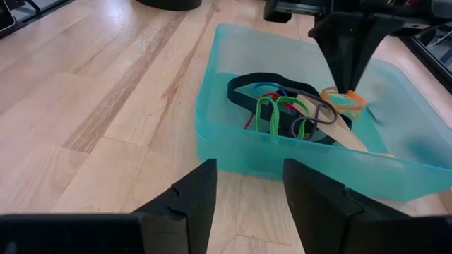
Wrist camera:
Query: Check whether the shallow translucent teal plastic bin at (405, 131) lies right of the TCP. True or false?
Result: True
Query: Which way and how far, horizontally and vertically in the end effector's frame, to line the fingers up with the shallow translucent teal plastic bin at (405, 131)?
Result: Right: 20.3cm / down: 4.3cm
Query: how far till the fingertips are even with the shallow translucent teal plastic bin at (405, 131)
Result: 16.0cm
